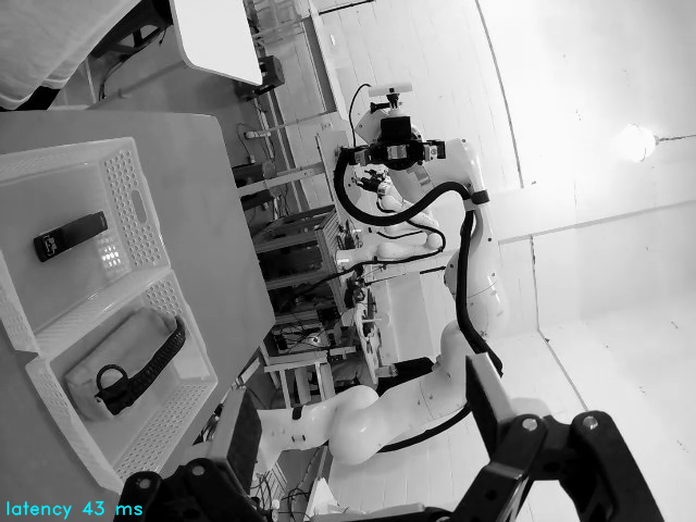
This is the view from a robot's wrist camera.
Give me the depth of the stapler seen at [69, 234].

407 millimeters or so.

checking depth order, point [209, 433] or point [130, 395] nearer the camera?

It's point [130, 395].

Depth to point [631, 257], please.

About 3787 millimeters from the camera.

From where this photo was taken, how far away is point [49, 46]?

About 347 millimeters.

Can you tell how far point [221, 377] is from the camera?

Maybe 778 millimeters.

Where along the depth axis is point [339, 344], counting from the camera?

About 3032 millimeters.

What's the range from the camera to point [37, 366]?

323 millimeters, roughly.

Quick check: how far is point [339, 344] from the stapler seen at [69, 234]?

That's roughly 2715 millimeters.

